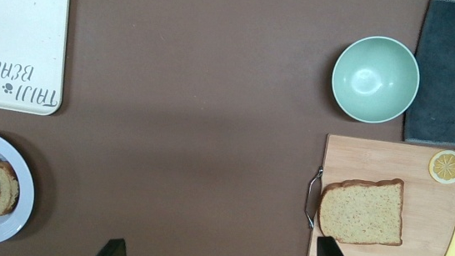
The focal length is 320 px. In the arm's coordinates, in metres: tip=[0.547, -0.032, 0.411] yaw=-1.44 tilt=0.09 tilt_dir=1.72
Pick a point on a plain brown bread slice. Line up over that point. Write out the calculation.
Plain brown bread slice: at (360, 211)
Where the gripper would land: (256, 131)
Offset right in the picture ≈ 0.177 m
Offset up in the picture ≈ -0.135 m
Picture right, in the arm's axes = (cos(yaw), sin(yaw)) = (cos(-1.44), sin(-1.44)) = (0.130, -0.991)
Picture up, in the arm's axes = (-sin(yaw), cos(yaw)) = (0.991, 0.130)
Move = offset right * picture right + offset up * picture up = 0.177 * (0.130, -0.991) + (-0.135) * (0.991, 0.130) = (-0.111, -0.193) m
Goal = tip + move = (0.547, -0.032) + (-0.111, -0.193) = (0.436, -0.225) m
Length of the move = sqrt((-0.111)^2 + (-0.193)^2) = 0.223 m
Lined up before moving (within 0.02 m)? 0.223 >= 0.02, so no
